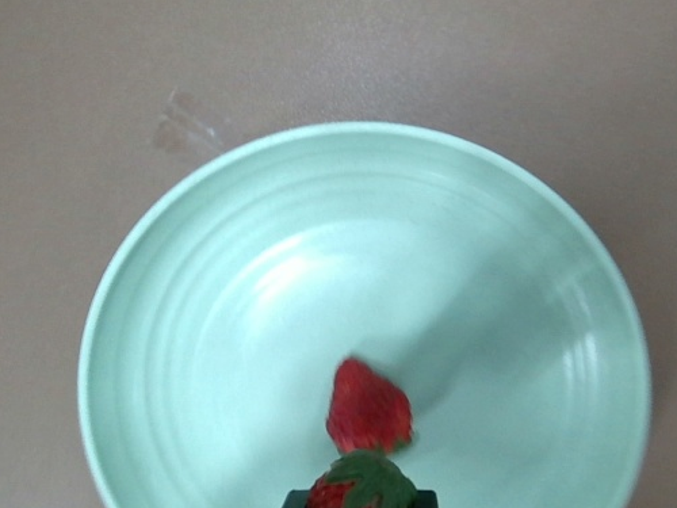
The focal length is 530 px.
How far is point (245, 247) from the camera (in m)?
0.18
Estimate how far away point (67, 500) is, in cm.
21.6
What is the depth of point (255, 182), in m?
0.17
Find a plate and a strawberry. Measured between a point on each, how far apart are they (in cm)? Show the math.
Plate: at (396, 245), depth ≈ 19.0 cm
Strawberry: at (359, 503), depth ≈ 14.0 cm
Difference in the image plane ≈ 7.7 cm
Depth difference = 19.0 - 14.0 = 5.0 cm
Total distance = √(difference in the image plane² + depth difference²) = √(7.7² + 5.0²) = 9.2 cm
